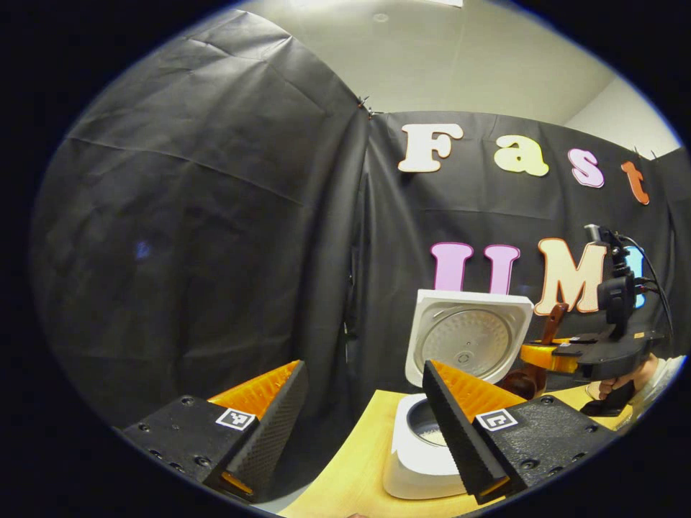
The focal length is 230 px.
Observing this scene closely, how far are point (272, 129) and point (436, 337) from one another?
1.997 ft

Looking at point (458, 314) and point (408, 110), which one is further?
point (408, 110)

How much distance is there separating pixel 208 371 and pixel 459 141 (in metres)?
1.158

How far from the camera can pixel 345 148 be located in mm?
792

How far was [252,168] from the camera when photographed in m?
0.408

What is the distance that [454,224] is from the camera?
2.419 ft

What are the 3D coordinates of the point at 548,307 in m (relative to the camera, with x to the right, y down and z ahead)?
(0.667, 0.184, 0.526)

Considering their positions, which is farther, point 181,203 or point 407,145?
point 407,145

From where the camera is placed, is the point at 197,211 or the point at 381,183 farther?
the point at 381,183

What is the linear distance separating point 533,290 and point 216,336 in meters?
0.891

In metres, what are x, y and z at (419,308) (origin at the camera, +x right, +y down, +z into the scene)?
(0.126, 0.097, 0.374)

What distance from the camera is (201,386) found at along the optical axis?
0.311 m

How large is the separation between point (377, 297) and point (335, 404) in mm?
520

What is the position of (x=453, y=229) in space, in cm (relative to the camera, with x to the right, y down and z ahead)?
(37.8, -12.1, 73.8)

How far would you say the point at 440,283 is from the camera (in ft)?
2.424

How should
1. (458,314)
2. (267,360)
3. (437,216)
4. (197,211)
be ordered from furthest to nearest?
(437,216)
(267,360)
(458,314)
(197,211)

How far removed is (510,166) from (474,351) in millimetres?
769

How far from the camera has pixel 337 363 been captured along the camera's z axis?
2.480ft

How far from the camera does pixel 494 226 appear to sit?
663 mm

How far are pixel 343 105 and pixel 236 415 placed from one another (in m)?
0.999

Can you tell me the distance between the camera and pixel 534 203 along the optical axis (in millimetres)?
588

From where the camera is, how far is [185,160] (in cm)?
27.1

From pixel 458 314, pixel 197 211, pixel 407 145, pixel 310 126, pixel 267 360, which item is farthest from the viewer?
pixel 407 145
